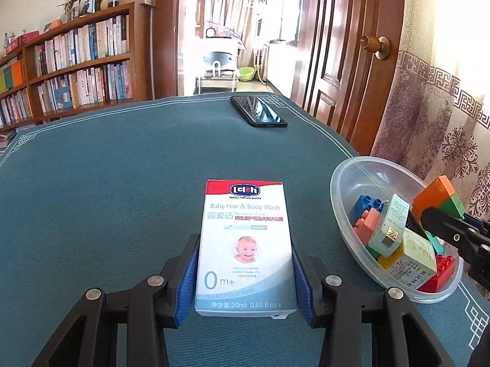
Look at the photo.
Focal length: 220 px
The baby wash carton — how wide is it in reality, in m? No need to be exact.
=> Edge to edge, the baby wash carton spans 0.04 meters.
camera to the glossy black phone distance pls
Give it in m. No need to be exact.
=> In camera coordinates, the glossy black phone has a depth of 0.44 meters.
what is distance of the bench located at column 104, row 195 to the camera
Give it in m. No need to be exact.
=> Judging by eye, the bench is 0.24 meters from the camera.
